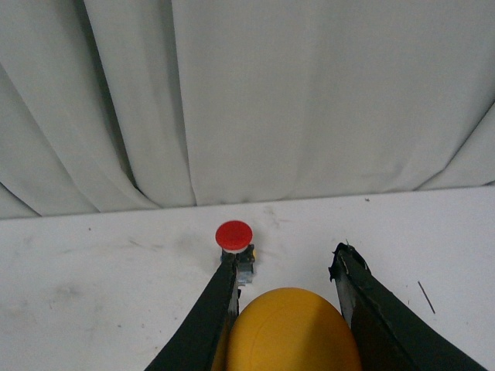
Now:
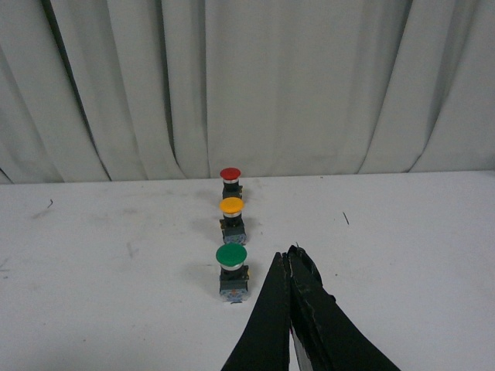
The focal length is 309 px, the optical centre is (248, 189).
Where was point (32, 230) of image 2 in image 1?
out of view
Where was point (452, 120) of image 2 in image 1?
out of view
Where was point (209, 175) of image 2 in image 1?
[194, 203]
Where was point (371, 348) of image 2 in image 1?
on the gripper
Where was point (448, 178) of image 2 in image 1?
out of view
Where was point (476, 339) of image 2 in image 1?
out of view
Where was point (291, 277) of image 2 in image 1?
on the gripper
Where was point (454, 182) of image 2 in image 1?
out of view
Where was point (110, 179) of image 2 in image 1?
[37, 215]
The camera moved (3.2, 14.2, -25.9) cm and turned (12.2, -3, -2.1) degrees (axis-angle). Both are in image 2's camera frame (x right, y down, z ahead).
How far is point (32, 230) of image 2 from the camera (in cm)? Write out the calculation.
Same point in image 1: out of view, so can't triangulate
Depth by eye ≈ 55.1 cm
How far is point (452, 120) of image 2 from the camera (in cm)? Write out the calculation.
Same point in image 1: out of view, so can't triangulate
Depth by eye ≈ 59.7 cm
